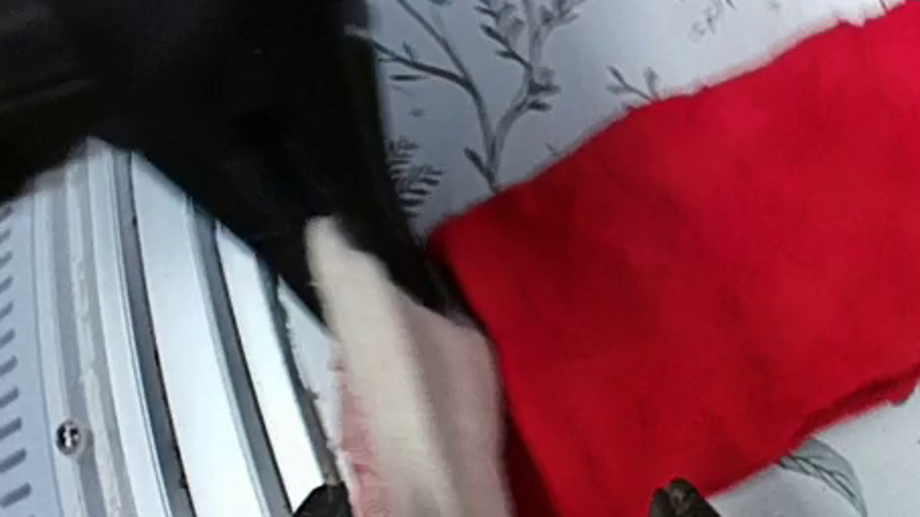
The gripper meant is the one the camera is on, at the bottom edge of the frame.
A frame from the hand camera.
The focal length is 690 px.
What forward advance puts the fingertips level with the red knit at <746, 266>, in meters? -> Roughly 0.051 m.
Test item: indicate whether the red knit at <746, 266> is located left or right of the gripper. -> Right.
